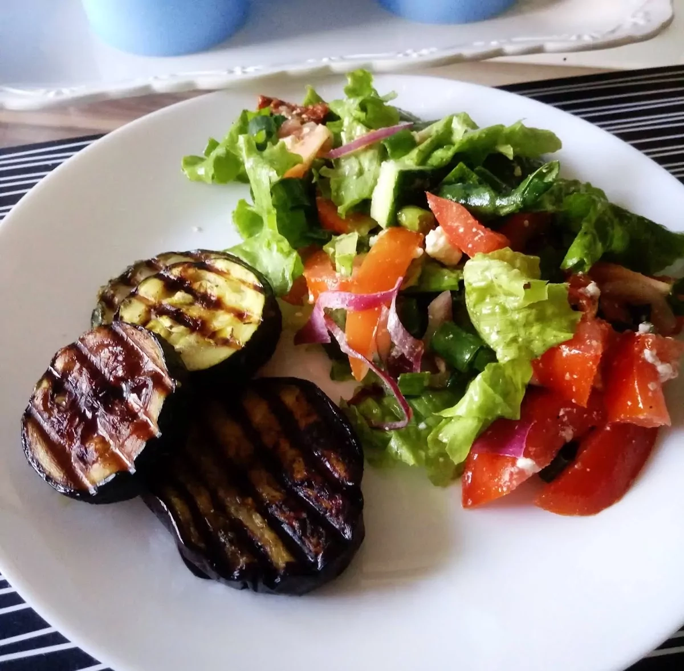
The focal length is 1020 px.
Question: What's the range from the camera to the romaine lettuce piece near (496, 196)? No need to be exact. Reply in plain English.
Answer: The depth of the romaine lettuce piece near (496, 196) is 0.39 metres.

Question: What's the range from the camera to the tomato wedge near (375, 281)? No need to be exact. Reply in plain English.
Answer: The depth of the tomato wedge near (375, 281) is 0.39 metres.

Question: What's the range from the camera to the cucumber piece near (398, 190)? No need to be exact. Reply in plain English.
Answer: The depth of the cucumber piece near (398, 190) is 0.40 metres.

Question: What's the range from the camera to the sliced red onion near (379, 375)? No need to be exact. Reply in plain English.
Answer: The depth of the sliced red onion near (379, 375) is 0.38 metres.

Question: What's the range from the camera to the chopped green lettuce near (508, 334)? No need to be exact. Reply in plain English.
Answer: The depth of the chopped green lettuce near (508, 334) is 0.37 metres.

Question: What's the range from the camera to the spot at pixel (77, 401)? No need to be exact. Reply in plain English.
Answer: The depth of the spot at pixel (77, 401) is 0.35 metres.

